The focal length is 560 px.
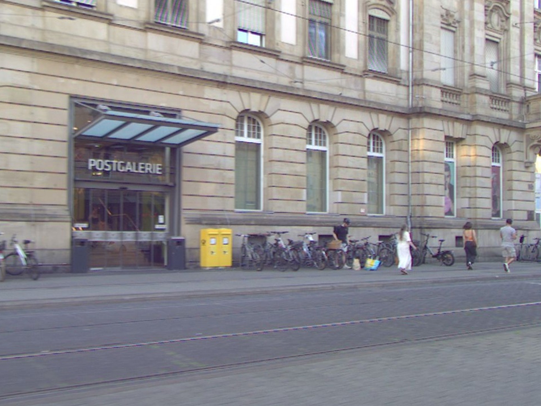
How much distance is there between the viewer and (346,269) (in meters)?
18.9

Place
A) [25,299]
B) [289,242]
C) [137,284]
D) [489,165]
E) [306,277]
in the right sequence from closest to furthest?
[25,299] < [137,284] < [306,277] < [289,242] < [489,165]

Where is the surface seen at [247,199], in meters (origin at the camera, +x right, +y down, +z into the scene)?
(-0.92, -0.12, 21.20)

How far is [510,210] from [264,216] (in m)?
14.6

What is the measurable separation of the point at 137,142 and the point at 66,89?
2.82 meters

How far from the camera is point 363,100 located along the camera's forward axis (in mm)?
23946

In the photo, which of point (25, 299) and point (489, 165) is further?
point (489, 165)

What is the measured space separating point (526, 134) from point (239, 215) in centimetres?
1689

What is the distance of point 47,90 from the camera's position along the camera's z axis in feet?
51.5

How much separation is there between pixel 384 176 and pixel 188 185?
1019cm

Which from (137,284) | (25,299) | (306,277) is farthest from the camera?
(306,277)

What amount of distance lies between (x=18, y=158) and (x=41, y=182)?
35.4 inches

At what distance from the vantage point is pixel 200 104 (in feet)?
62.8

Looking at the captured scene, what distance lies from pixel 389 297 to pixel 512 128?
2074 cm

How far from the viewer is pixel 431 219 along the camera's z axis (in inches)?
1007

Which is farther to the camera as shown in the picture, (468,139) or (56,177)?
(468,139)

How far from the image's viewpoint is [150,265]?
18139 millimetres

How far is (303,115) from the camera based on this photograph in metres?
22.1

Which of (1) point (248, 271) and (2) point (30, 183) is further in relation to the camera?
(1) point (248, 271)

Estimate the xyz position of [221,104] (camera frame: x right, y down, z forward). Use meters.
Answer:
(-1.74, -3.32, 19.68)

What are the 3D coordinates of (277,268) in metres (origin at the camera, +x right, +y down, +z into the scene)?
(0.17, 2.03, 18.16)

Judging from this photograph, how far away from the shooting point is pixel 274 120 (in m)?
21.2

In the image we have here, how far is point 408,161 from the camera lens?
84.2 feet
